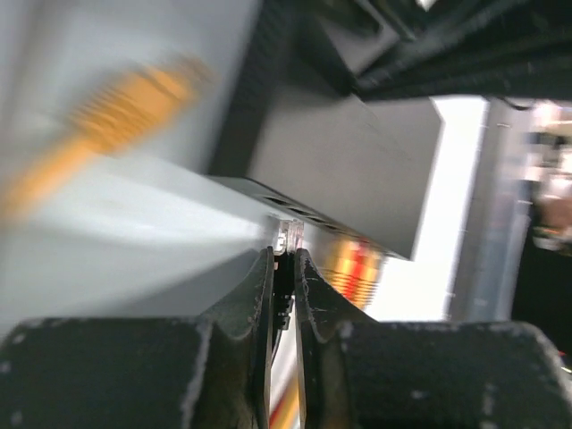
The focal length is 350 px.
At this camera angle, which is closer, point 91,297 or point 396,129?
point 91,297

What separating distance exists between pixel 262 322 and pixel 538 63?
0.367ft

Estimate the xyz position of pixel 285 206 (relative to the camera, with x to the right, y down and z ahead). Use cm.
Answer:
(-0.2, -0.4, 14.8)

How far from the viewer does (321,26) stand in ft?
0.433

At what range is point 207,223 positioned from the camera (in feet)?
0.433

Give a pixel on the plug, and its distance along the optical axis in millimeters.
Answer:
(288,238), 157 millimeters

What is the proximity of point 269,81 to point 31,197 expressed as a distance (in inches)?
3.21

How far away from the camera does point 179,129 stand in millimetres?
117

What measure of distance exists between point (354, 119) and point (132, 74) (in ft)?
0.300

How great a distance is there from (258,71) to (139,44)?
42 millimetres

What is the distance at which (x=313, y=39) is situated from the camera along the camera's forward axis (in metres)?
0.130

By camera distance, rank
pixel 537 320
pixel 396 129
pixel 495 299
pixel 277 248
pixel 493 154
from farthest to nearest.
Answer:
pixel 537 320, pixel 495 299, pixel 493 154, pixel 396 129, pixel 277 248

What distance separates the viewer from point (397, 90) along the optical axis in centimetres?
14.1

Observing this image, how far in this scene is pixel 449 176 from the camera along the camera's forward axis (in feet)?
1.152

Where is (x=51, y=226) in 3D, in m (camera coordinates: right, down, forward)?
(-0.063, 0.002, 0.092)

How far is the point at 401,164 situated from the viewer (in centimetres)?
19.6

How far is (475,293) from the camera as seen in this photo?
1.666ft
